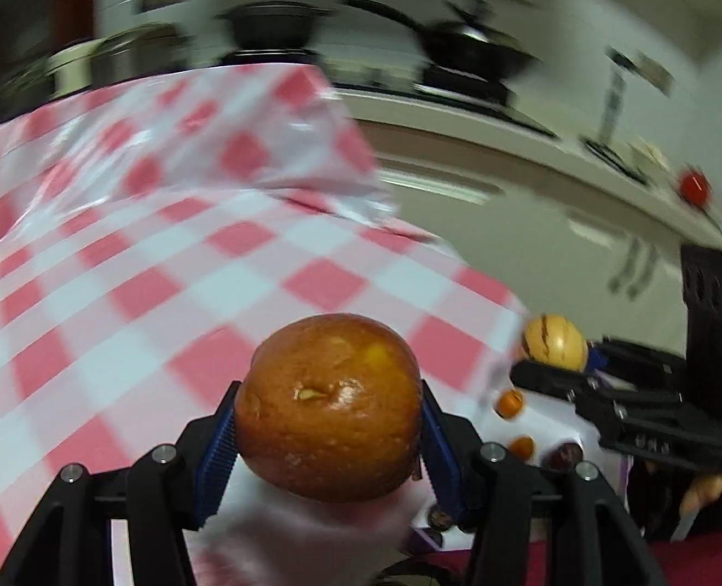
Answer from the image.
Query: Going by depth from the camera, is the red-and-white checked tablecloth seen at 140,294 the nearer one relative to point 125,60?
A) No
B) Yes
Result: B
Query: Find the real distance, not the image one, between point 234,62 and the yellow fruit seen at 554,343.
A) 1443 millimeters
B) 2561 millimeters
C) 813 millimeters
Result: C
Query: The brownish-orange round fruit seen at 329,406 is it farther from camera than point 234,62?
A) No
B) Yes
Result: A
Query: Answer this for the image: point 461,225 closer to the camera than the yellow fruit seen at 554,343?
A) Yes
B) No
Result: B
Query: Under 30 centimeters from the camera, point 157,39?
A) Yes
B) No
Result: B
